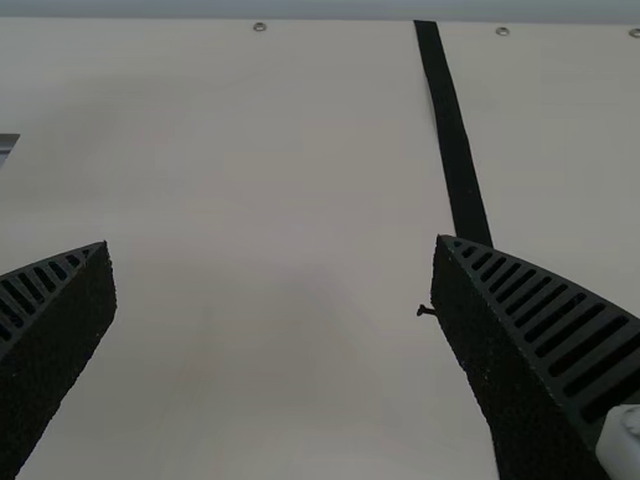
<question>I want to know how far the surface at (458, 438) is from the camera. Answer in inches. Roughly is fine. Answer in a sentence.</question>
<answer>The surface at (458, 438) lies at roughly 10 in from the camera.</answer>
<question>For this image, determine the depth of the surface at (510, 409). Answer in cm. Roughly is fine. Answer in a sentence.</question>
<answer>The z-distance from the camera to the surface at (510, 409) is 8 cm.</answer>
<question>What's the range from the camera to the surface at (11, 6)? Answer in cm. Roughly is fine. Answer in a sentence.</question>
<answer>Looking through the camera, the surface at (11, 6) is about 57 cm away.</answer>
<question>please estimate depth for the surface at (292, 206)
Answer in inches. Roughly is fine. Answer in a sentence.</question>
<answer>Looking through the camera, the surface at (292, 206) is about 14 in away.</answer>
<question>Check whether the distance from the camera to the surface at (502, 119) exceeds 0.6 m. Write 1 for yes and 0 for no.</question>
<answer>0</answer>
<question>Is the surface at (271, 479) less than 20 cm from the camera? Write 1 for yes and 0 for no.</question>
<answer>0</answer>
